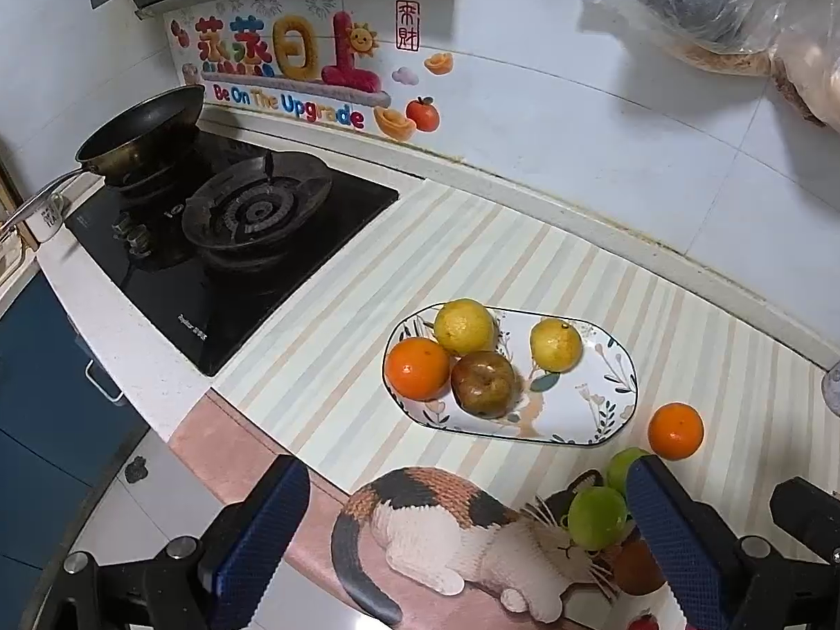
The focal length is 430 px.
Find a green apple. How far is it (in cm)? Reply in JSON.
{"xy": [599, 513], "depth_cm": 34.5}
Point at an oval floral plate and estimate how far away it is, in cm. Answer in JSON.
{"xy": [579, 406], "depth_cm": 45.1}
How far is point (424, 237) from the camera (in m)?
0.600
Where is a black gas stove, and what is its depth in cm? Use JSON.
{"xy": [214, 235], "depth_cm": 54.8}
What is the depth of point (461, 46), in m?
0.480
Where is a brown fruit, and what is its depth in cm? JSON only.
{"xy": [483, 379], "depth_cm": 40.0}
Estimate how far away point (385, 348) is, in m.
0.454
